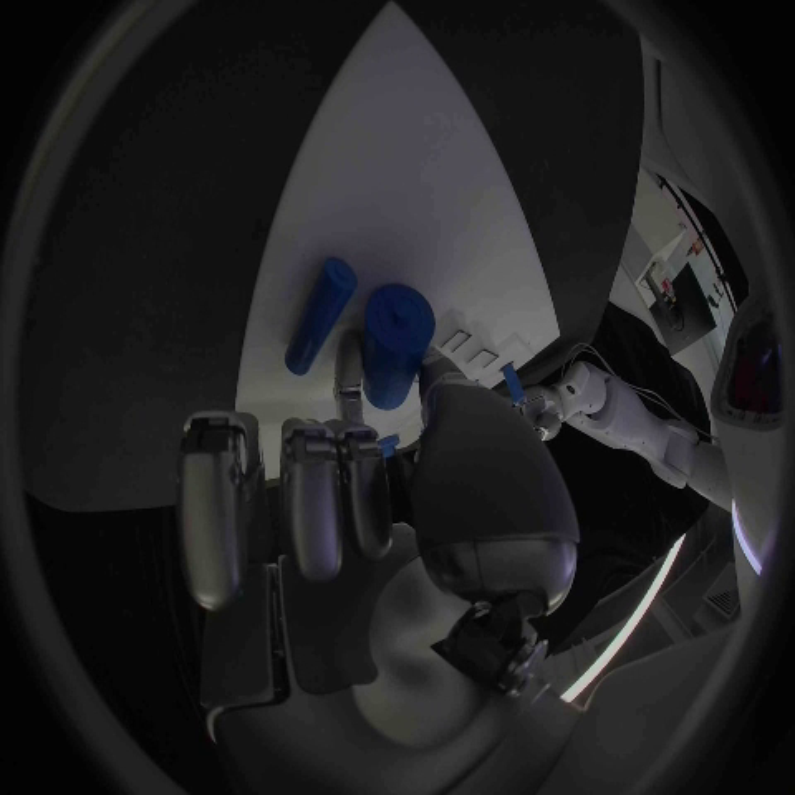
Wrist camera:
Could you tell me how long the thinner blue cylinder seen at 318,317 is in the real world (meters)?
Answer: Best guess, 0.050 meters.
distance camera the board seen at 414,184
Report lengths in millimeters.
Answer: Estimated at 64 millimeters.
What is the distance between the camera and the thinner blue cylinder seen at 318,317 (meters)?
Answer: Depth: 0.082 meters.
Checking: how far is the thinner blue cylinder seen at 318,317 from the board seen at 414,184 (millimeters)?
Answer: Around 53 millimeters, point to point.
